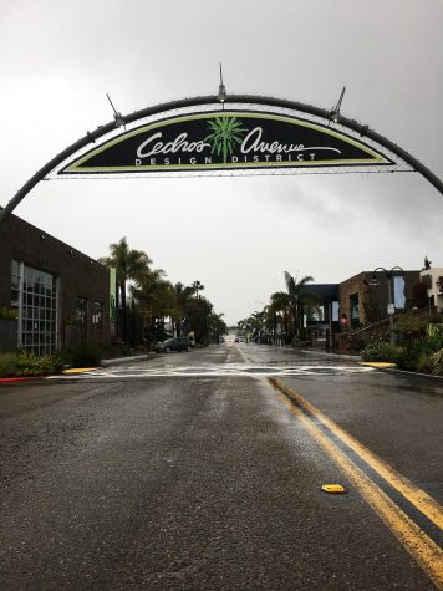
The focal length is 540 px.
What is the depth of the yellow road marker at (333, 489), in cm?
450.8
